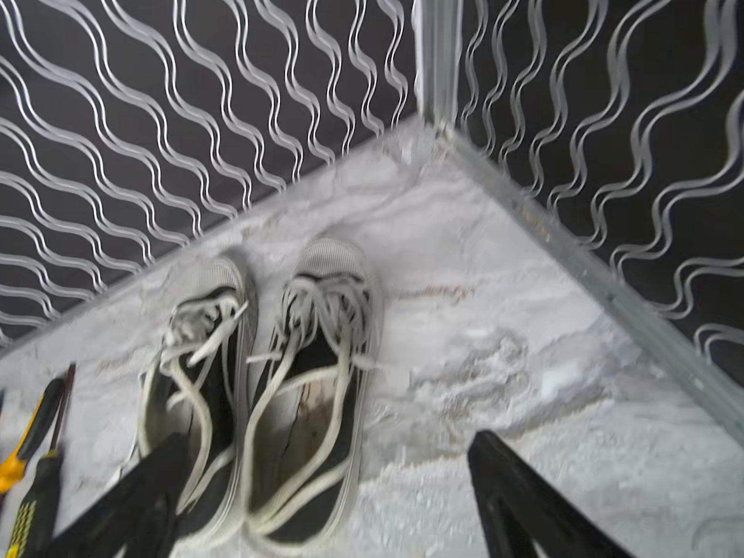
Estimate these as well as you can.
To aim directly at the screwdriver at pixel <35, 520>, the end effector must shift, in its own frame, down.
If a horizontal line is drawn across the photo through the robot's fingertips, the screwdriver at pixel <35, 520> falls below it.
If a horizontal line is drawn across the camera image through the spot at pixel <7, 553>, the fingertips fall above it.
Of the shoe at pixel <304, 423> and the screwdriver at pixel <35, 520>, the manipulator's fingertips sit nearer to the shoe.
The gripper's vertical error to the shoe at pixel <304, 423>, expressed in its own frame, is 5.2 inches down.
